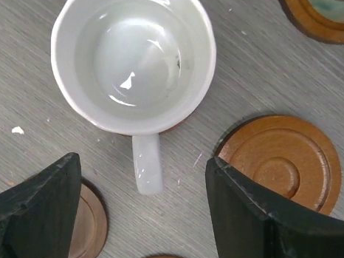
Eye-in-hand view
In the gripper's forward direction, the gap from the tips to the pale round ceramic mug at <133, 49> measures 12.8 centimetres.
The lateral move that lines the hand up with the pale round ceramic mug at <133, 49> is 0.9 centimetres left.
